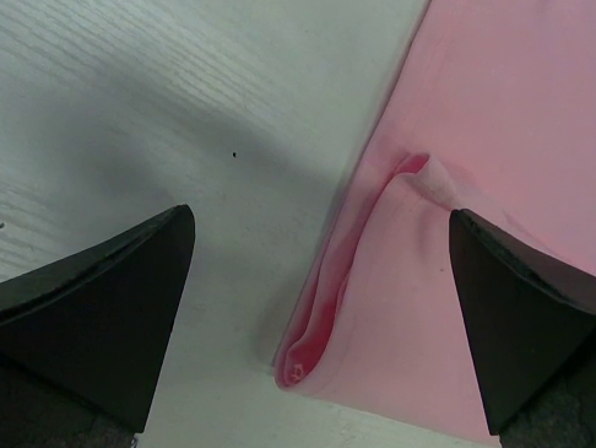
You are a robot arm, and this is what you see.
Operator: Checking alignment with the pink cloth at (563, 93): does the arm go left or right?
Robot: The pink cloth? right.
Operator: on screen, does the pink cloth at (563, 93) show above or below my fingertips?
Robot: The pink cloth at (563, 93) appears above the fingertips in the photo.
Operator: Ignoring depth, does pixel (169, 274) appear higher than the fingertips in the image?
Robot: No.
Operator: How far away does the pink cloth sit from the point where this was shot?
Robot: The pink cloth sits about 23.3 centimetres away.
